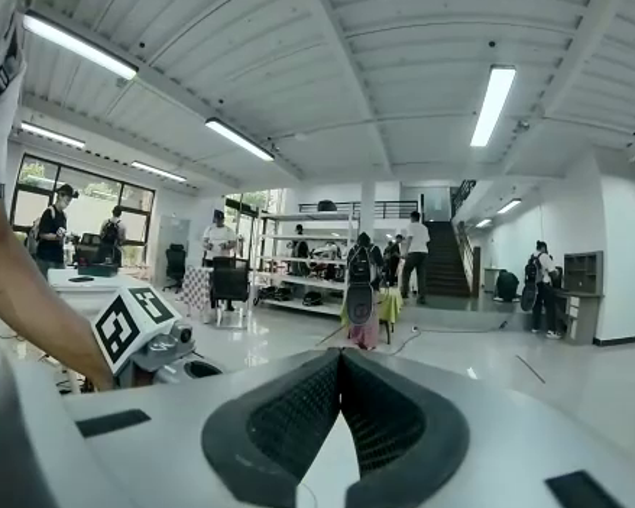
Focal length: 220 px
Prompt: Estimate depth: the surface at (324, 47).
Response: roughly 1.5 metres

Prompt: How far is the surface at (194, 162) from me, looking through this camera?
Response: roughly 4.0 metres

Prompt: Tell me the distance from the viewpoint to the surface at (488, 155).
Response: roughly 2.7 metres

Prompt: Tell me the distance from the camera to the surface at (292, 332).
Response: roughly 3.0 metres

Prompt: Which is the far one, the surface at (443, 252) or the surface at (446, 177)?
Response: the surface at (443, 252)

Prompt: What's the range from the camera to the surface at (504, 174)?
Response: roughly 2.7 metres

